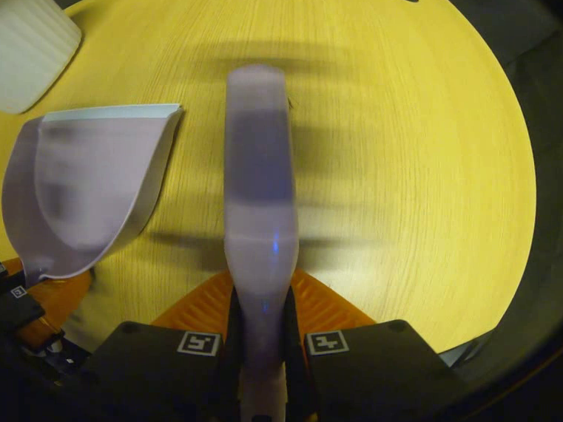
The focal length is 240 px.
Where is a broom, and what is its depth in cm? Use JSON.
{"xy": [259, 181], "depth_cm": 10.4}
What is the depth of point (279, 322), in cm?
9.7
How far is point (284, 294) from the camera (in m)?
0.102
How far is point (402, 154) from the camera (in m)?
0.158
